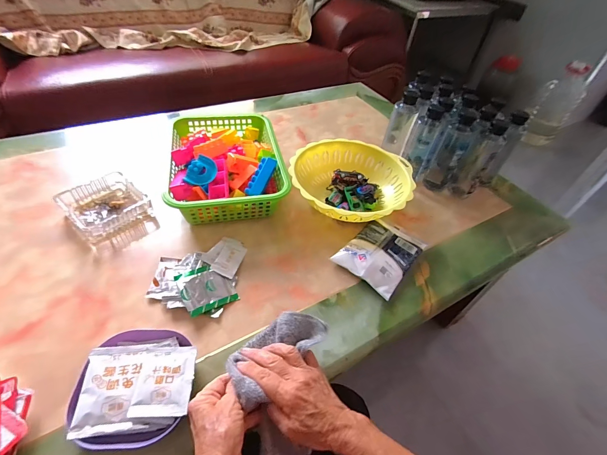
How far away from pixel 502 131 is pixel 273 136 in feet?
1.510

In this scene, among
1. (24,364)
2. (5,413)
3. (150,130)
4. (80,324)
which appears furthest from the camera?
(150,130)

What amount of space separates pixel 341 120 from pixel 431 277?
0.551 m

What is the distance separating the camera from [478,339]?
1012mm

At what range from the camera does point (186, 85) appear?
1252 mm

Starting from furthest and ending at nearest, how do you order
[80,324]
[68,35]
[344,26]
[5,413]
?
[344,26]
[68,35]
[80,324]
[5,413]

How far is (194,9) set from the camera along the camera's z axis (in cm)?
145.7

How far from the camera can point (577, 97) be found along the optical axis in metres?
1.608

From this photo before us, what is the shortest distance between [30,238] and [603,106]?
9.272ft

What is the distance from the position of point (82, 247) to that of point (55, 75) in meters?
0.918

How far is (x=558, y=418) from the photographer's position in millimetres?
956

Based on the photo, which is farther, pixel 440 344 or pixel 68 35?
pixel 68 35

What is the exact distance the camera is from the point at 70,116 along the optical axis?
111.6 cm

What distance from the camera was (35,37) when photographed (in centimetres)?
121.2

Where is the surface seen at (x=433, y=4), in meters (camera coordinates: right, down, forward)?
(0.863, -1.481, 2.056)

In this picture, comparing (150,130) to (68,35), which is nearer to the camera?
(150,130)

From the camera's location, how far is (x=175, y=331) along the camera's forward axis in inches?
16.84

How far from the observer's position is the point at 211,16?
1493 mm

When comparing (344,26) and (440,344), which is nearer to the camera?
(440,344)

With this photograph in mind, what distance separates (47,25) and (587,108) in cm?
297.2

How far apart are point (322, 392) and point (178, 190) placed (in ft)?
1.289

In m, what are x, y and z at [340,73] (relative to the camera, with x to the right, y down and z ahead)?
(0.180, -0.740, 1.490)

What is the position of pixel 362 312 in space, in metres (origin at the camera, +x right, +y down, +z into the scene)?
(0.093, 0.134, 0.488)
